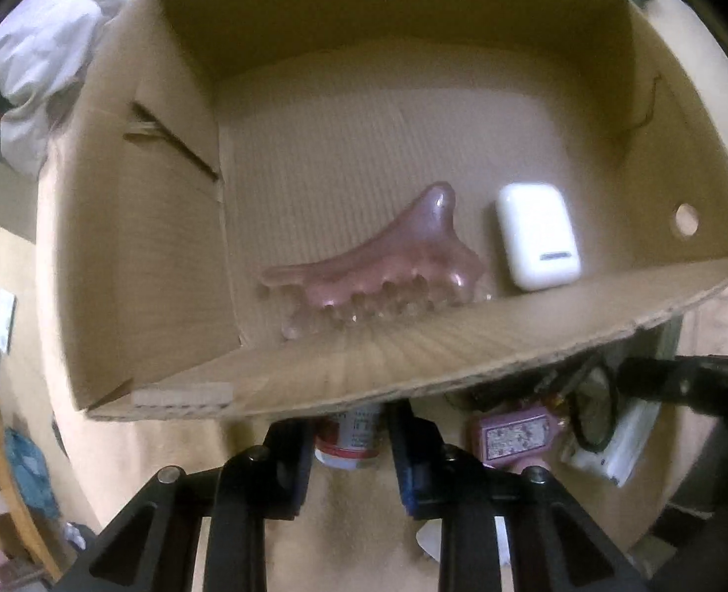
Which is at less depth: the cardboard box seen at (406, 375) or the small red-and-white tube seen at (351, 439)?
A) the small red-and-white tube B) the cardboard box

B

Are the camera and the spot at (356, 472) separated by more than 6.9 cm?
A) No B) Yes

B

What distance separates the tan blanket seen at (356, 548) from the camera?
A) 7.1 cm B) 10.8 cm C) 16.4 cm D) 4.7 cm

B

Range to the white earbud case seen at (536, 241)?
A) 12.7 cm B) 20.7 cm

A

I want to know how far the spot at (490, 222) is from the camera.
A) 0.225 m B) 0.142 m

B

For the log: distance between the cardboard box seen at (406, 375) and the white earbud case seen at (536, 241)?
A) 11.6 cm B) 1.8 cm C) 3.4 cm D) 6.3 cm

A

